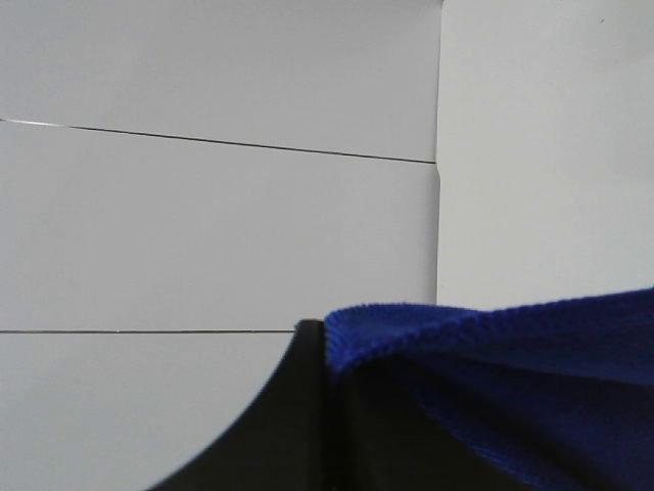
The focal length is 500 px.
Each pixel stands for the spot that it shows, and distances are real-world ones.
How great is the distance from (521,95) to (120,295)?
835mm

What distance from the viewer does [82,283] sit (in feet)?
3.204

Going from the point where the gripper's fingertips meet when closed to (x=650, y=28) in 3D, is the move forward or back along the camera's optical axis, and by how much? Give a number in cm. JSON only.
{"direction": "forward", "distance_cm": 52.2}

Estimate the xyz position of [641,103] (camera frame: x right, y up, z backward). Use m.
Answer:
(0.405, 0.153, -0.653)

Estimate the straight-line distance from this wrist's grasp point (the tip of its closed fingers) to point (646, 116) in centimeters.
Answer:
68.3

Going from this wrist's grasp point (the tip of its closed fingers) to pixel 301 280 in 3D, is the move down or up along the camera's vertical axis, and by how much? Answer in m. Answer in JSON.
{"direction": "down", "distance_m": 0.093}

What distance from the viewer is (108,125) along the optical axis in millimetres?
1008

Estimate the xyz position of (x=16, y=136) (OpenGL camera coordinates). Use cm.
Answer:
(-57.9, 16.3, -95.7)

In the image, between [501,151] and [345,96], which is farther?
[345,96]

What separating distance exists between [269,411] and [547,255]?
2.654ft

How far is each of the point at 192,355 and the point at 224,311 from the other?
10.5 cm

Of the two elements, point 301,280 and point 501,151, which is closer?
point 501,151

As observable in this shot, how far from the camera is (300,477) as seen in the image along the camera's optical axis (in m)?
0.061

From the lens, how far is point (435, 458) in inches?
2.58

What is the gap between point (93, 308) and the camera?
3.212 feet

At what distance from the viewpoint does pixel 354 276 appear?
3.669ft

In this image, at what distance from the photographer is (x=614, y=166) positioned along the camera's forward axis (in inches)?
27.13

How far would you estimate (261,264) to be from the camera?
1.071 meters

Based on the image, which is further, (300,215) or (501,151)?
(300,215)

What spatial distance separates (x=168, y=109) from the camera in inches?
40.95

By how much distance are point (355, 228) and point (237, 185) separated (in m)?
0.275

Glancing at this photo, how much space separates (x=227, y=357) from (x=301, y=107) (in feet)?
1.825

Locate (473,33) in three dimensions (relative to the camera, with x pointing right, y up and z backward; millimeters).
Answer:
(308, 394, -1054)

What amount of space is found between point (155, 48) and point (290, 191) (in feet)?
1.311

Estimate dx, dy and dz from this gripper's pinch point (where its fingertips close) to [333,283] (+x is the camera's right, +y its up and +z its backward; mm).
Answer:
(19, -101, -985)
